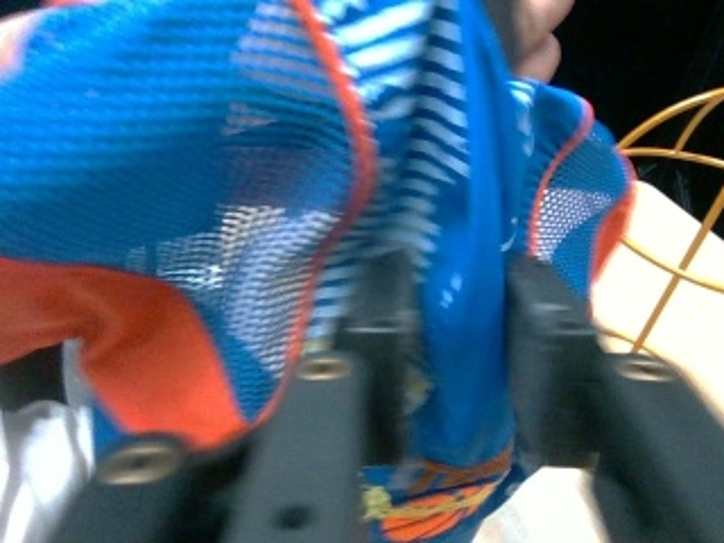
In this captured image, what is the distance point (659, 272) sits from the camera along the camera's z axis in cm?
53.5

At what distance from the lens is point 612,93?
1.20 meters

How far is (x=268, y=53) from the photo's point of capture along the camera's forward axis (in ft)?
0.35

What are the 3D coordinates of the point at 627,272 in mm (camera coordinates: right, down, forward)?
(302, 1, 531)

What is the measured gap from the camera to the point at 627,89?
1194mm

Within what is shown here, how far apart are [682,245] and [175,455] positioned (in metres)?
0.67

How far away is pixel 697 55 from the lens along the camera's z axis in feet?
3.79

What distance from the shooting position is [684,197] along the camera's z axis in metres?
1.46

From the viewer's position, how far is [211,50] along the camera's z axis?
4.25 inches

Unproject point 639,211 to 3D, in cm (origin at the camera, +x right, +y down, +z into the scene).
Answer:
(37.9, -8.2, 63.8)

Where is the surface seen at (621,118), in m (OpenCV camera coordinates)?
(0.693, -0.409, 1.251)

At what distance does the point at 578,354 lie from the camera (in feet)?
0.24

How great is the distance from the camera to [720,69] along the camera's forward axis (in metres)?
1.15
